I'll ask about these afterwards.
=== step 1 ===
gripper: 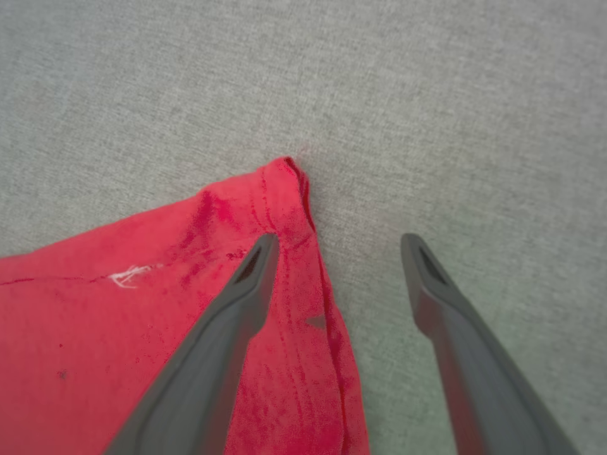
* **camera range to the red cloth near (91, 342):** 13.8 cm
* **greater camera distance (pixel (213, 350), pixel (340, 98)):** pixel (340, 98)
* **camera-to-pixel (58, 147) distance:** 15.2 cm
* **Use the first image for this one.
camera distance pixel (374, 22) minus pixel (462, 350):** 6.7 cm
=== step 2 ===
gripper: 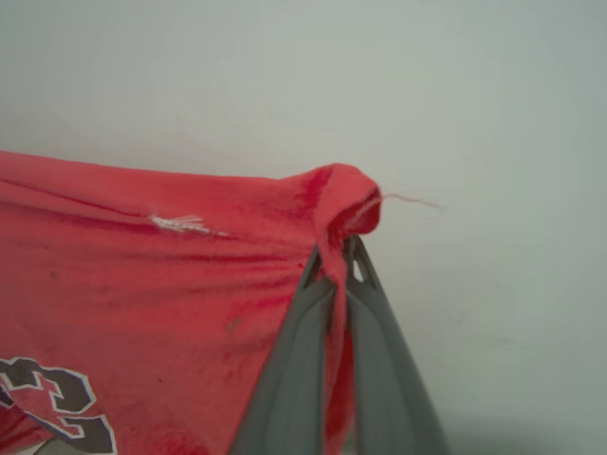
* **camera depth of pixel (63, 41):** 22.3 cm
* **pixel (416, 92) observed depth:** 19.2 cm
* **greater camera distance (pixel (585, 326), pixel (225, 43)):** pixel (585, 326)
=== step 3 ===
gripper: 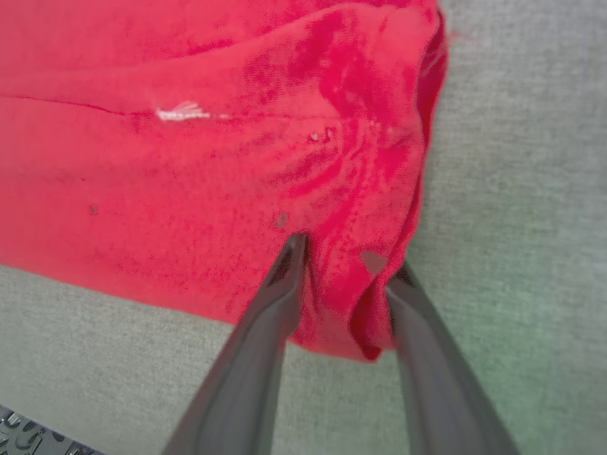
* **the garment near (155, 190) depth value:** 12.0 cm
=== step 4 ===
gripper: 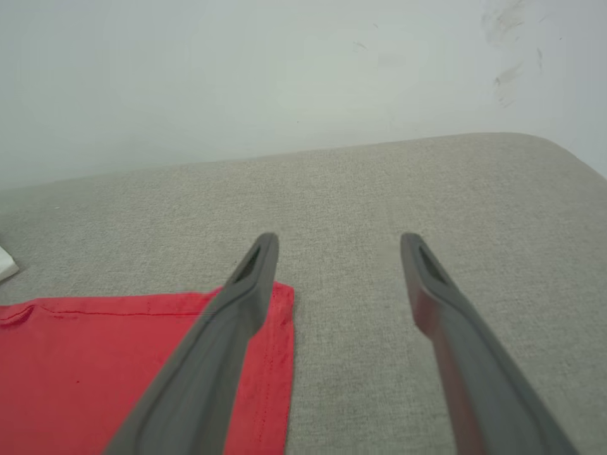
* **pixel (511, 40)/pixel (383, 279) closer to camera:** pixel (383, 279)
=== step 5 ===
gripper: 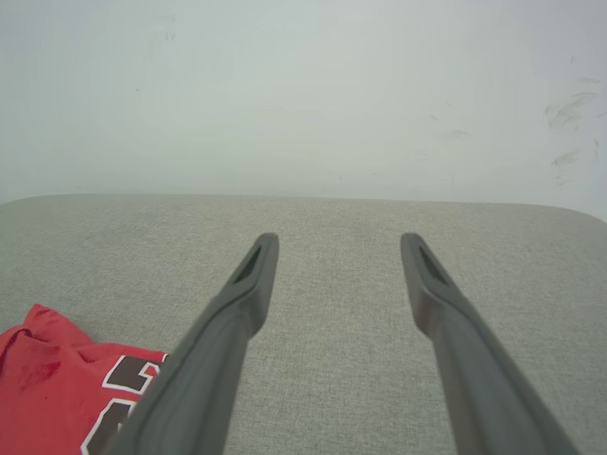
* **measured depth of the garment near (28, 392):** 23.9 cm
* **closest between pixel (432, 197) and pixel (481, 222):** pixel (481, 222)
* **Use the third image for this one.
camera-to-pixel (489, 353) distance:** 8.6 cm
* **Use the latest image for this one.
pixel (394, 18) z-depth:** 49.3 cm
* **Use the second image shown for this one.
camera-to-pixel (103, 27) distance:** 21.2 cm
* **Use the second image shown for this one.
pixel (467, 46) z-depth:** 17.3 cm
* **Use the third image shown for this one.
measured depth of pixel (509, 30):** 7.9 cm
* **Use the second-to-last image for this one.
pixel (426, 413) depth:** 16.3 cm
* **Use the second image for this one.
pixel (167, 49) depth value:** 21.2 cm
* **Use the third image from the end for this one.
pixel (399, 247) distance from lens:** 8.9 cm
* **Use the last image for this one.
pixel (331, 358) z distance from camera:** 25.4 cm
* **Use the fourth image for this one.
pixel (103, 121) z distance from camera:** 56.8 cm
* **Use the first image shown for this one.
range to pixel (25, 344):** 14.5 cm
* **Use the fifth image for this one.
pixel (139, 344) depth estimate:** 28.6 cm
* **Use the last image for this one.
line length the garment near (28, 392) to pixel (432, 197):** 65.1 cm
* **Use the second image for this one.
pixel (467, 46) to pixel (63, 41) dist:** 27.0 cm
